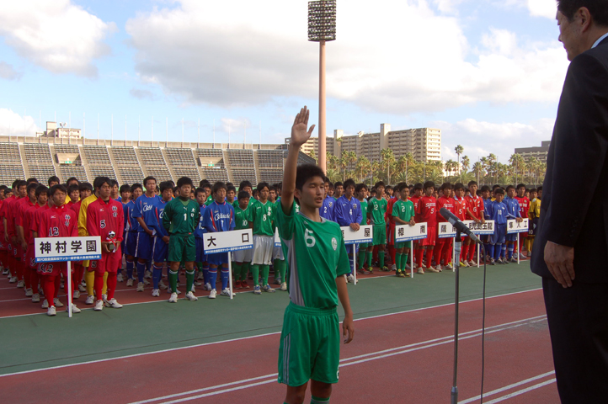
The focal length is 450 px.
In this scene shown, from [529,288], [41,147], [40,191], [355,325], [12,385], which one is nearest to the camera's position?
[12,385]

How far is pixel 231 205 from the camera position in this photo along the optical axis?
9242 millimetres

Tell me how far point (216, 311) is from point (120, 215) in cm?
244

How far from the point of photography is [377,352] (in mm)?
5496

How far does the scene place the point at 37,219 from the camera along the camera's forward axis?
25.1ft

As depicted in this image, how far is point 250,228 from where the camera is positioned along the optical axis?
9133 millimetres

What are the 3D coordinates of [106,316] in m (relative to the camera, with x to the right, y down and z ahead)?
(-3.23, 1.86, 7.29)

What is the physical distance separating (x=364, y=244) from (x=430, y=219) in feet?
6.21

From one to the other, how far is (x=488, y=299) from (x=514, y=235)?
5.69m

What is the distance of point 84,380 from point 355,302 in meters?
4.82

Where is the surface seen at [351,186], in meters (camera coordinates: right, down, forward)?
(1.13, -0.37, 10.62)

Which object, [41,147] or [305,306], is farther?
[41,147]

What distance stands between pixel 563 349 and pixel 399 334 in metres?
4.57

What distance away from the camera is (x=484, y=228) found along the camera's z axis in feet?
40.0

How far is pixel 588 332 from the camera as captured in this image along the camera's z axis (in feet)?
5.87

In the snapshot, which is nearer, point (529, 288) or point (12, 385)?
point (12, 385)

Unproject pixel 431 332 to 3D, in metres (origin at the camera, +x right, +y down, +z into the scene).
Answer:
(1.82, 1.86, 6.38)

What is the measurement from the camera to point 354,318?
283 inches

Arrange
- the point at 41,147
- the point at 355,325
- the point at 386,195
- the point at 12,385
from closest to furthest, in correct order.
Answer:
the point at 12,385 → the point at 355,325 → the point at 386,195 → the point at 41,147

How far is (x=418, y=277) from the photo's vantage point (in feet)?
35.8

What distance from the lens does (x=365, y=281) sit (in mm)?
10352

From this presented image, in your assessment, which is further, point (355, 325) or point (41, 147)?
point (41, 147)

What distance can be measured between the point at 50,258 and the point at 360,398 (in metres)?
5.52
